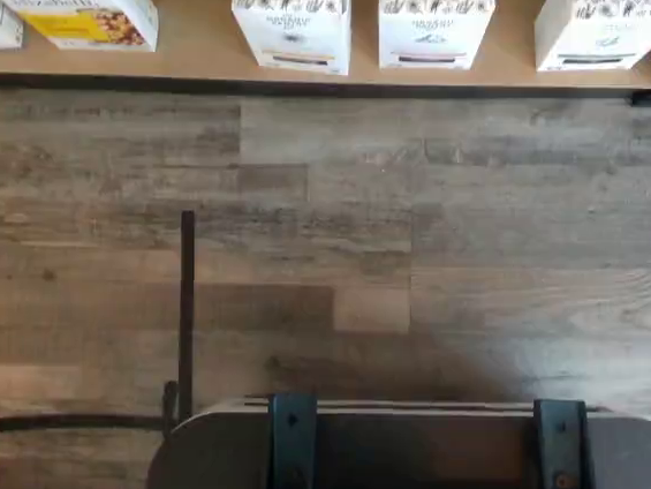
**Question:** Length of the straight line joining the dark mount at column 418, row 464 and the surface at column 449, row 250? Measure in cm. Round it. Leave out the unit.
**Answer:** 40

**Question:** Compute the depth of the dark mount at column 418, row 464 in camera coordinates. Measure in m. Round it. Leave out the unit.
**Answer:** 0.62

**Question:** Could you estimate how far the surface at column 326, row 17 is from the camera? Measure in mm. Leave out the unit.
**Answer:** 755

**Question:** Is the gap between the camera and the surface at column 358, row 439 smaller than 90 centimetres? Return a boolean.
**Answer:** True

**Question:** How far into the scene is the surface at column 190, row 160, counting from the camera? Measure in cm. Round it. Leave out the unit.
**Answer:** 100

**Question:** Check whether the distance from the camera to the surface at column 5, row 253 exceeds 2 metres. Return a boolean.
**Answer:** False

